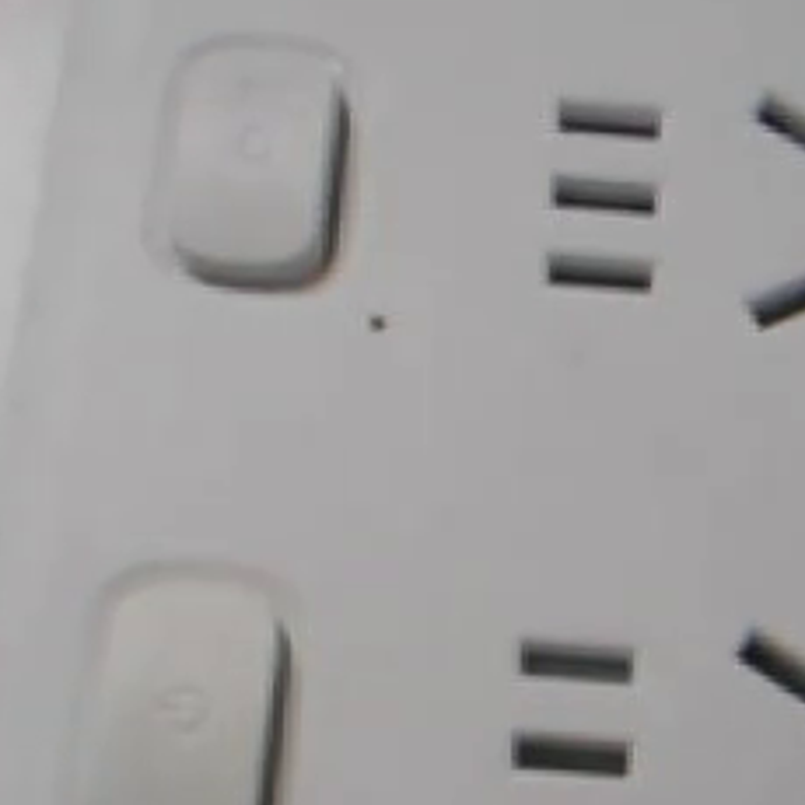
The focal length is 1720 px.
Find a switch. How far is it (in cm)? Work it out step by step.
Location: (257, 134)
Endpoints: (171, 156), (341, 174)
Apparent span = sqrt((341 - 171)^2 + (174 - 156)^2) = 171 px
Actual span: about 1.1 cm
Distance from the camera = focal length * actual span / apparent span = 1720 * 1.1 / 171 = 11.1 cm
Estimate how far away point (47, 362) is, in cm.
10.9
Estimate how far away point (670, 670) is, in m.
0.103
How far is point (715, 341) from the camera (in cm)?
11.0
